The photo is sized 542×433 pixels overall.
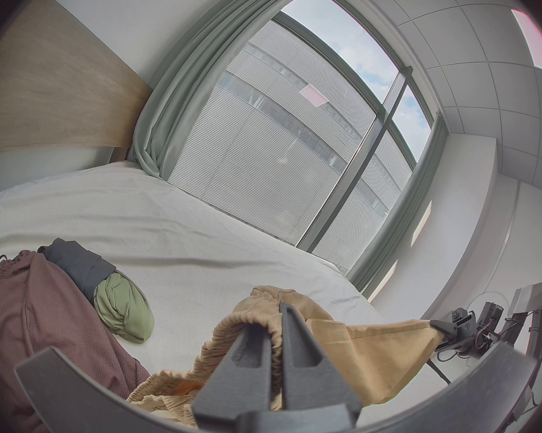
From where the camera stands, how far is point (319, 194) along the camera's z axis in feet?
4.84

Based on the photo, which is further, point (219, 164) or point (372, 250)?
point (372, 250)

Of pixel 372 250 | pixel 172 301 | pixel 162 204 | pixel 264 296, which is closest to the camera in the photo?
pixel 264 296

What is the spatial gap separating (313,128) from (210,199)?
3.372 feet

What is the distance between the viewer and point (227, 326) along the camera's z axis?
7.4cm

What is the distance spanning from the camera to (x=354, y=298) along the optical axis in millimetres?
966

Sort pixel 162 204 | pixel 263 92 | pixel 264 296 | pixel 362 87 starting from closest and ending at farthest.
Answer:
pixel 264 296, pixel 162 204, pixel 263 92, pixel 362 87

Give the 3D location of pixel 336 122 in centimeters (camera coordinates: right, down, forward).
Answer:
(59.2, -85.4, 129.0)

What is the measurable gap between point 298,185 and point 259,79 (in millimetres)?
912

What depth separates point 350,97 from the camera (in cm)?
124.1

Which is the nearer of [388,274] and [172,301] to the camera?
[172,301]

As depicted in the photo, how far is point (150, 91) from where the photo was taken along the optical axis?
0.66 metres

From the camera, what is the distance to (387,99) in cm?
130.3

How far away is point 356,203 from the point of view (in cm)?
148.7

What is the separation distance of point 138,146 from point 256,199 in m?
0.90

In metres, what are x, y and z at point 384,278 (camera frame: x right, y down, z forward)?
(1.408, 0.765, 1.691)

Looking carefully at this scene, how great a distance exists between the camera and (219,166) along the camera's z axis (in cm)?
114.5

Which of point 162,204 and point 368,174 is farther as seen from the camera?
point 368,174

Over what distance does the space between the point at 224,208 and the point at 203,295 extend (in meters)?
0.93

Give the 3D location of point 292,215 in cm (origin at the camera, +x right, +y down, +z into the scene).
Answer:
(19.3, -1.2, 145.6)

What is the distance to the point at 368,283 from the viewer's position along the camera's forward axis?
5.682 feet

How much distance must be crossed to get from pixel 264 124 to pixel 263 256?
95.9 centimetres

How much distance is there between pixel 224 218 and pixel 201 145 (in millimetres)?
560
